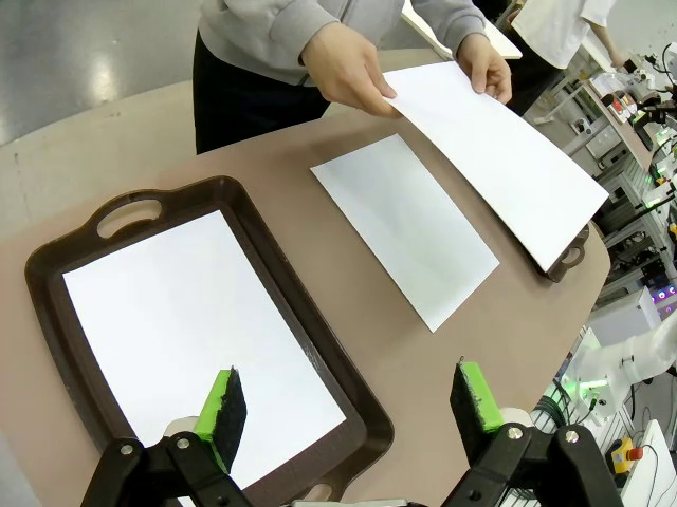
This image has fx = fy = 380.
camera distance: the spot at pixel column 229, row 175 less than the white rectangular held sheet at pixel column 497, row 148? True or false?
false
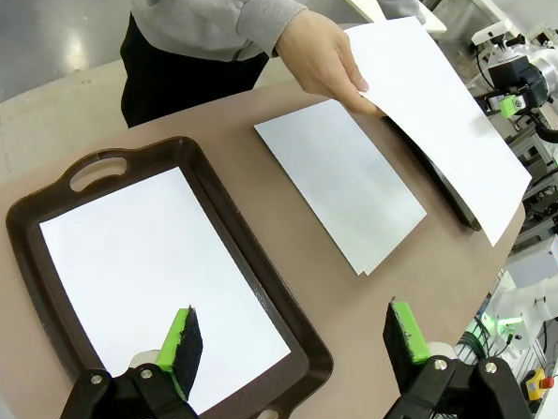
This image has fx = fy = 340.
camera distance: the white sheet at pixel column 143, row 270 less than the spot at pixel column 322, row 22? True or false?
false
